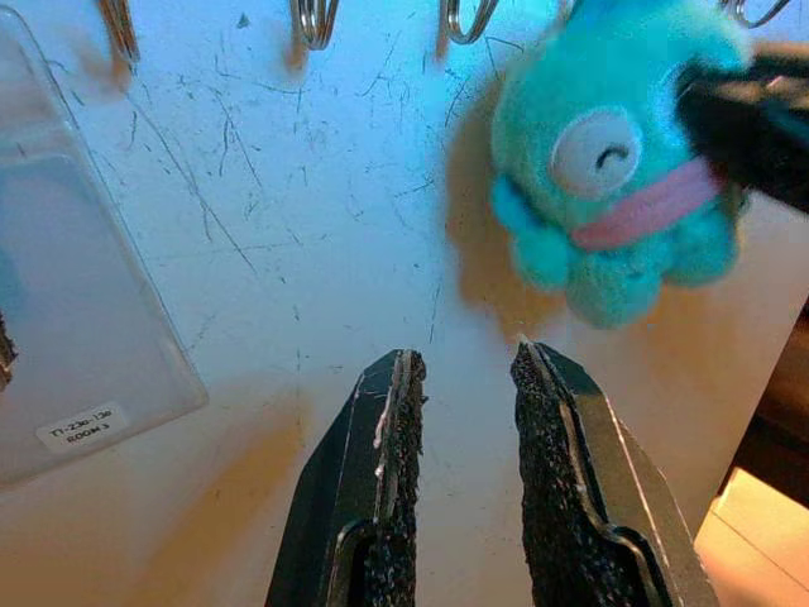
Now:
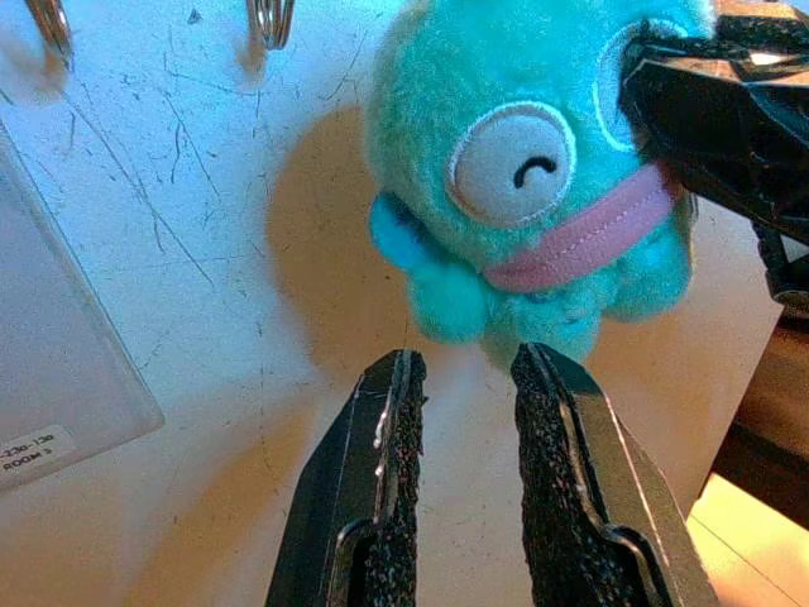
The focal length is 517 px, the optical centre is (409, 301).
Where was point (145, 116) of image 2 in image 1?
[198, 114]
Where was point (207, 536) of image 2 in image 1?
[246, 512]
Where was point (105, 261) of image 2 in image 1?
[159, 248]
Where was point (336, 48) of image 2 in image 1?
[372, 48]
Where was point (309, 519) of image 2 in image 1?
on the gripper
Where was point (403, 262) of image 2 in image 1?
moved
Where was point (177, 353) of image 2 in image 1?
[222, 336]
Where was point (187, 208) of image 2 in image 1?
[234, 199]
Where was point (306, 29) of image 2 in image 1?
[344, 31]
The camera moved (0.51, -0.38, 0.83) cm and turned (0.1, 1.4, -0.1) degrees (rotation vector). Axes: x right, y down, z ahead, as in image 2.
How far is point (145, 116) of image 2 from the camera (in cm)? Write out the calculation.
In image 1: (198, 114)
Lens distortion: small
Without the rotation = (198, 114) rotated by (-0.1, -1.4, 0.1) degrees = (184, 113)
Shift in x = 184 - 145 = 39 px
Pixels from centre = 184 - 409 = -225 px
Depth = (focal length * move right - pixels from centre * move ahead) / shift = (517 * 0.51 - (-225) * 0.83) / 39 = (263.67 - (-186.75)) / 39 = 450.42 / 39 = 11.5 cm
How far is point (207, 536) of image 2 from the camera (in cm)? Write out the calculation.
In image 1: (246, 512)
Lens distortion: small
Without the rotation = (246, 512) rotated by (-0.1, -1.4, 0.1) degrees = (232, 514)
Shift in x = 232 - 207 = 25 px
Pixels from centre = 232 - 409 = -177 px
Depth = (focal length * move right - pixels from centre * move ahead) / shift = (517 * 0.51 - (-177) * 0.83) / 25 = (263.67 - (-146.91)) / 25 = 410.58 / 25 = 16.4 cm
